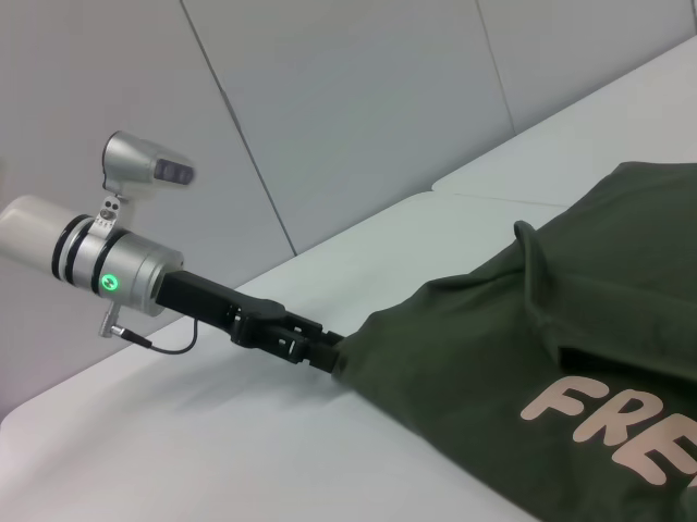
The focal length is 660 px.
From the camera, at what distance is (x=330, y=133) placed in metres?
0.875

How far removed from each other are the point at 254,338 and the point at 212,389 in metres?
0.115

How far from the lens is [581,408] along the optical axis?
38.6cm

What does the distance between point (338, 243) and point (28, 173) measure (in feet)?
1.205

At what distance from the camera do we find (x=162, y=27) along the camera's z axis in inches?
29.94

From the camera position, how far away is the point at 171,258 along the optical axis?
20.89 inches

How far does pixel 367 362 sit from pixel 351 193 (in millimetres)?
422

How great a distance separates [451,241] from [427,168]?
0.264m

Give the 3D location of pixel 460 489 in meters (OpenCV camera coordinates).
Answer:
(0.059, 0.127, 0.371)

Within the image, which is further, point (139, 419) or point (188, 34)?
point (188, 34)

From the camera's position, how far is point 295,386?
0.553m

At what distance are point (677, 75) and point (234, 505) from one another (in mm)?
854

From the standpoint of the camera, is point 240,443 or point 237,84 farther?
point 237,84

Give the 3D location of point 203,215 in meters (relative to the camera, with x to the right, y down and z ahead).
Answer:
(-0.188, -0.059, 0.819)

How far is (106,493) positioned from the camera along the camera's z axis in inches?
20.33

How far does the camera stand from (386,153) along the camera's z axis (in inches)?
36.07

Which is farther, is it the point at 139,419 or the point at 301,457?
the point at 139,419

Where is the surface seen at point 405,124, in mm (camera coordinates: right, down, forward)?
(71, -195, 923)

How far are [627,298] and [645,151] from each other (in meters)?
0.321

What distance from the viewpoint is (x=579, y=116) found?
95.5 cm

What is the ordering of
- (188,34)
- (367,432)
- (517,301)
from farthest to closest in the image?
(188,34)
(517,301)
(367,432)

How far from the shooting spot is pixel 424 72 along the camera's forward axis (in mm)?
922

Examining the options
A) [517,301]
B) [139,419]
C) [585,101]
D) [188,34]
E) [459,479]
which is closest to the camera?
[459,479]
